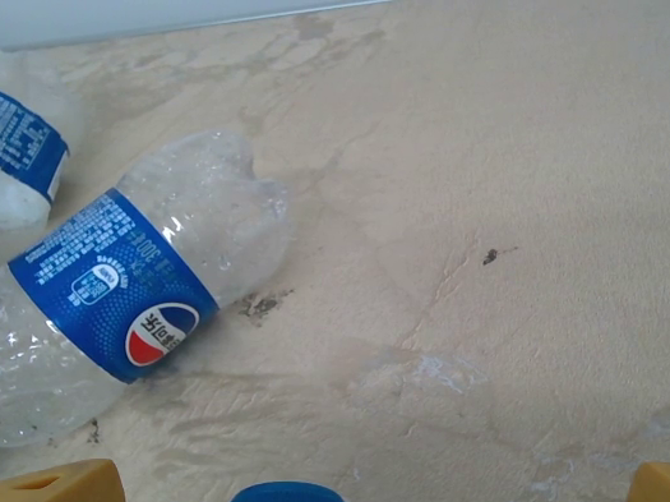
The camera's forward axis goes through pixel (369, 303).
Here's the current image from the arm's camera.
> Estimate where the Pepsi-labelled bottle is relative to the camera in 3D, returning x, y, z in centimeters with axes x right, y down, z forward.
[-7.8, -0.1, 15.6]
